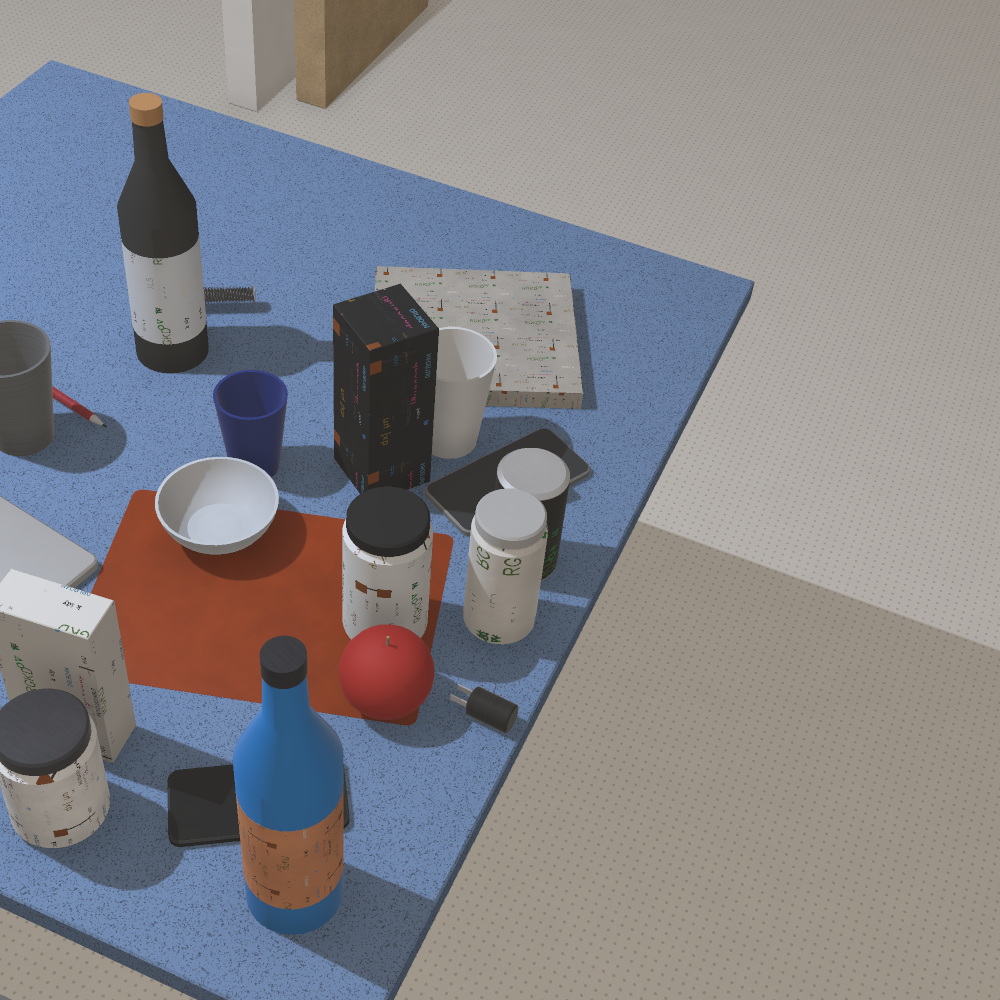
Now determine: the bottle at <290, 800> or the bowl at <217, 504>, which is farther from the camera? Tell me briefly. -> The bowl is more distant.
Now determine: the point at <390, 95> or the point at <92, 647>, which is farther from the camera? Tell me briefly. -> The point at <390, 95> is more distant.
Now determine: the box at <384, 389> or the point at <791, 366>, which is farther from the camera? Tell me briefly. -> The point at <791, 366> is more distant.
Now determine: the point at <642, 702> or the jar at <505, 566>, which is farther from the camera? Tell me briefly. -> The point at <642, 702> is more distant.
